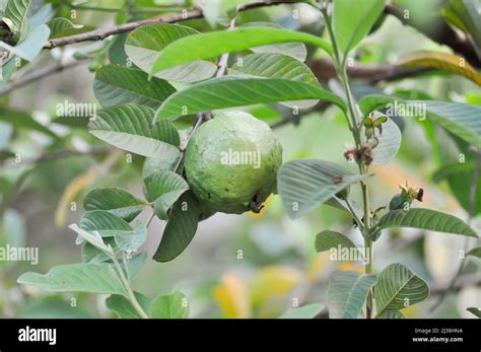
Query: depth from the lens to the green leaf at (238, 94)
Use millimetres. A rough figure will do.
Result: 705 mm
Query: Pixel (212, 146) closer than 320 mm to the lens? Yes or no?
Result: no
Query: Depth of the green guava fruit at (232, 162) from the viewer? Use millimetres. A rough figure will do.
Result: 751 mm
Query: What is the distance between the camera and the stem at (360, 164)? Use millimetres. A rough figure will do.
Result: 728 mm
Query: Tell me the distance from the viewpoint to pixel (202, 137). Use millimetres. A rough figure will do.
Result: 760 mm
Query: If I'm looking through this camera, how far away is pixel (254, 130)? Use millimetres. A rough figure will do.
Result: 760 mm
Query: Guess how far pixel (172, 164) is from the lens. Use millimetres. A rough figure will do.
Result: 786 mm
